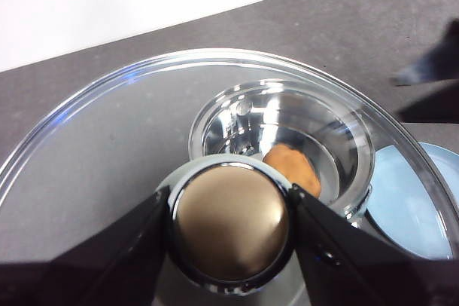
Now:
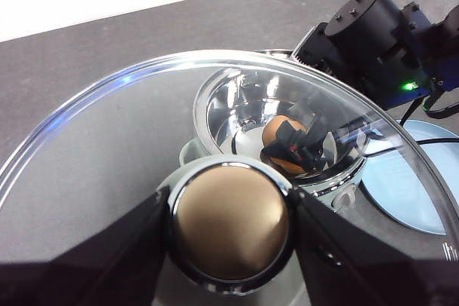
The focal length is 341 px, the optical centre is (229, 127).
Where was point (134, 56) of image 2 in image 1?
hidden
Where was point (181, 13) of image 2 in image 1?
[174, 37]
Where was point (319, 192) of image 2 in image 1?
hidden
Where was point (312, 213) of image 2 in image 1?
on the gripper
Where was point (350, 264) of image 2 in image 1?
on the gripper
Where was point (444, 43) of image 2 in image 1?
moved
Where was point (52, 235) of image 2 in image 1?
hidden
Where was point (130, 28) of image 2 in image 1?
[122, 55]
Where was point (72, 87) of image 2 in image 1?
hidden
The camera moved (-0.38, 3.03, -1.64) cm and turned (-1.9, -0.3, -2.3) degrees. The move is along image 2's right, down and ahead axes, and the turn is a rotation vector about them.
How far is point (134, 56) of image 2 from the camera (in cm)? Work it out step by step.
In image 1: hidden, so can't triangulate
Estimated depth ≈ 73.6 cm
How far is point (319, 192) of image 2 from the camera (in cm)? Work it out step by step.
In image 1: hidden, so can't triangulate
Estimated depth ≈ 40.8 cm
